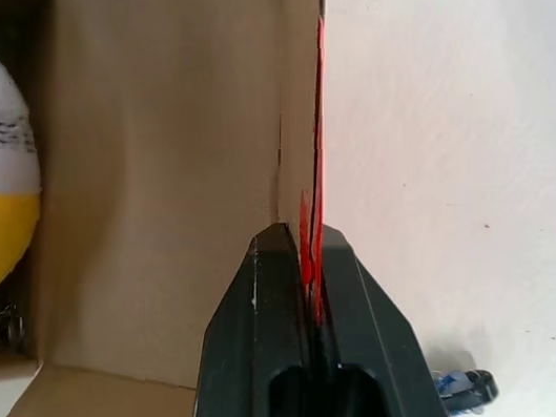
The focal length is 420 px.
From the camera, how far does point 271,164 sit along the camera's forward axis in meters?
0.126

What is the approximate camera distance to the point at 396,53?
7.27 inches

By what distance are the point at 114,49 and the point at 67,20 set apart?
0.080 ft

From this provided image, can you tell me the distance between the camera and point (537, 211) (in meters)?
0.177

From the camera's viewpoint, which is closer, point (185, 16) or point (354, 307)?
point (354, 307)

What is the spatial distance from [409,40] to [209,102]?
0.105 meters

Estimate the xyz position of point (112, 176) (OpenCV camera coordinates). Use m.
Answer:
(-0.057, -0.011, 0.141)

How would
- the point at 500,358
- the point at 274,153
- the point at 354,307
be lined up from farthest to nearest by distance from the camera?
the point at 500,358
the point at 274,153
the point at 354,307

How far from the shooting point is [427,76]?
183 mm

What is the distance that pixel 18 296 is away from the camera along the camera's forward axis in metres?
0.151

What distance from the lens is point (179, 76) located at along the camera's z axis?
13.8cm

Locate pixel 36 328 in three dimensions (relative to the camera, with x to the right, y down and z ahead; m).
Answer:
(-0.087, 0.043, 0.146)

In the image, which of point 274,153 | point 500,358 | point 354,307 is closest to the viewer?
point 354,307

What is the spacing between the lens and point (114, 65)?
5.73 inches

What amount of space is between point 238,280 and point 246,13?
98 millimetres

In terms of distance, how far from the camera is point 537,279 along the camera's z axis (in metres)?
0.175

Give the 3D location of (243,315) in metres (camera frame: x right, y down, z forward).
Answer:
(-0.005, 0.017, 0.064)

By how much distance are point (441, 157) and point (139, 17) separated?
0.445 ft

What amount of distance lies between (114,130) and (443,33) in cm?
14.8

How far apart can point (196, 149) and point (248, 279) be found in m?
0.074

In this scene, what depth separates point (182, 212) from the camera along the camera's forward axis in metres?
0.133

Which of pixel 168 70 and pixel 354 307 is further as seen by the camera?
pixel 168 70

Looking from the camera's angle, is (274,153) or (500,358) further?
(500,358)
